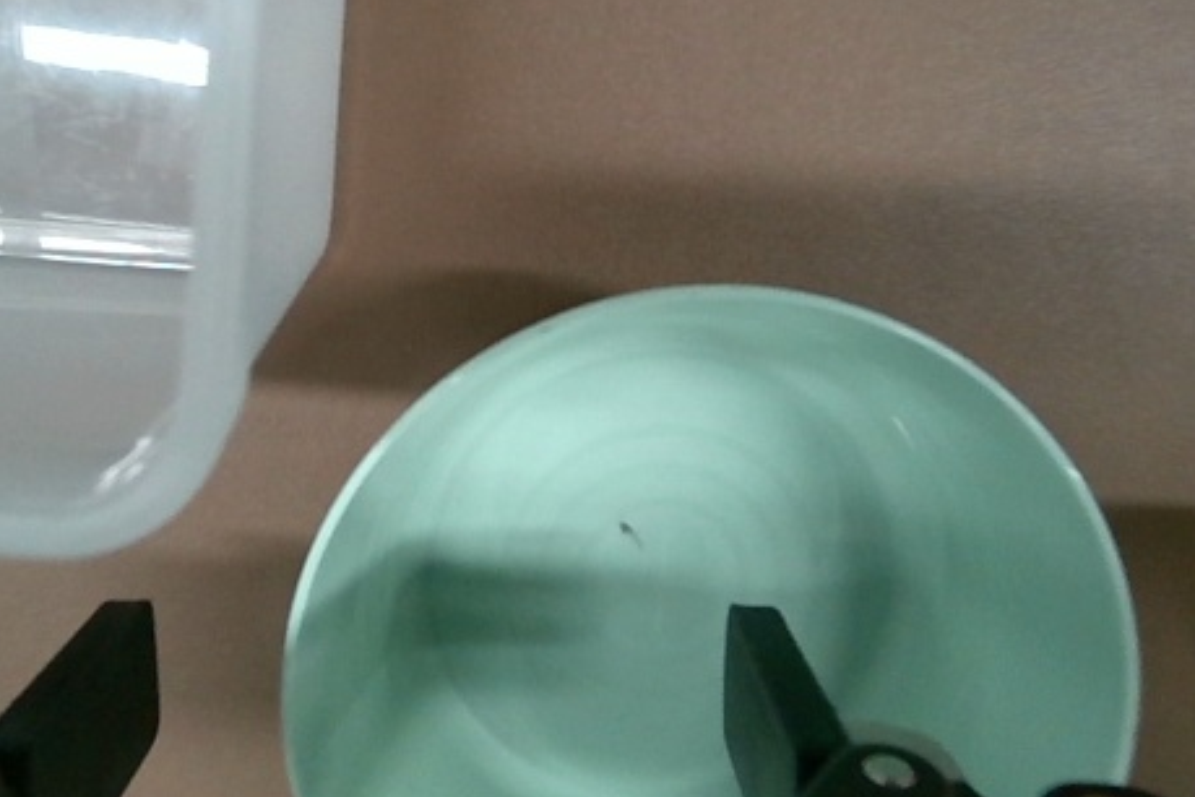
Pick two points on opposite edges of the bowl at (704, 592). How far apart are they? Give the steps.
Real size ≈ 11.9 cm
Edge pixels: (282, 683), (1091, 494)
Size in the image = √((1091 - 282)² + (683 - 494)²) = 831 px
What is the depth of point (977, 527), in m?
0.16
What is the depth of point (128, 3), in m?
0.17
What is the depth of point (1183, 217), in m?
0.18
